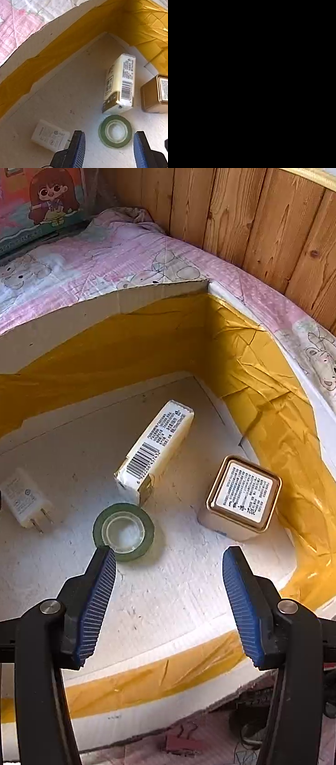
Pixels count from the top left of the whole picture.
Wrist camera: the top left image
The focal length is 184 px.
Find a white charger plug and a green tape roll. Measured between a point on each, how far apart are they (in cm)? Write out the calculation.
White charger plug: at (50, 138), depth ~ 20.8 cm
Green tape roll: at (115, 130), depth ~ 25.7 cm
Gap across the image ~ 8.0 cm
Depth gap = 25.7 - 20.8 = 4.9 cm
Distance = sqrt(gap across the image**2 + depth gap**2) = sqrt(8.0**2 + 4.9**2) = 9.4 cm
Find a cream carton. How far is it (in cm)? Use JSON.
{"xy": [121, 83], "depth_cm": 23.1}
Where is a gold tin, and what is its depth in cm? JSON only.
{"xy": [162, 94], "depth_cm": 25.3}
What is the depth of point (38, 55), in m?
0.176
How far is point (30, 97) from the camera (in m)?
0.235
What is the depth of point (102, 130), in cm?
24.8
